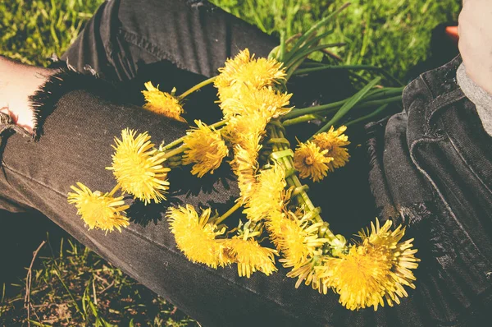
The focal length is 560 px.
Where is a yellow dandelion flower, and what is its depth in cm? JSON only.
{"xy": [373, 269], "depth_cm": 30.2}
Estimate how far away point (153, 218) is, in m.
0.354
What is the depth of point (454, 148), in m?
0.357
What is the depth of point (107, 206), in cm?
32.6
